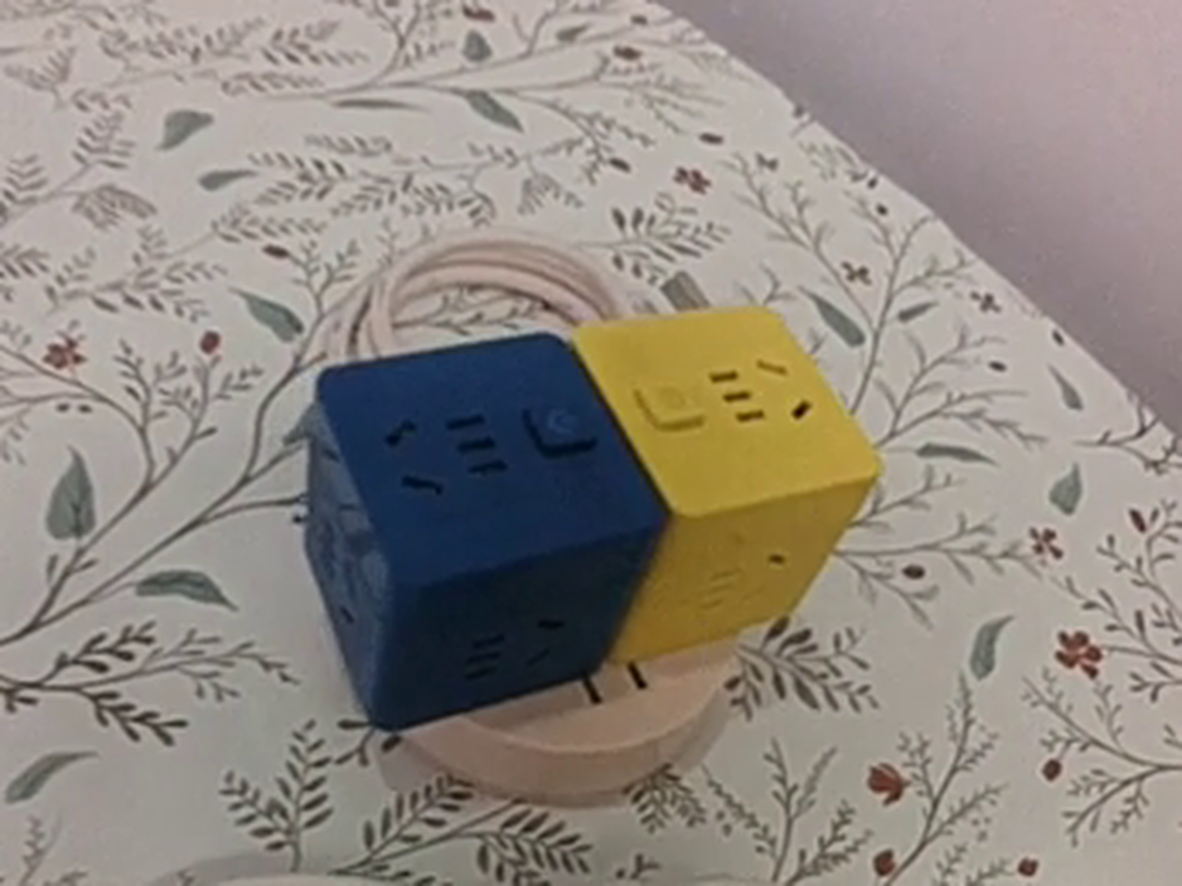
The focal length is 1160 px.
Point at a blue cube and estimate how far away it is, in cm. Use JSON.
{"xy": [485, 509], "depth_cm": 22.4}
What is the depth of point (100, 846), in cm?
24.9
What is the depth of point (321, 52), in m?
0.454
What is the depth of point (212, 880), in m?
0.253
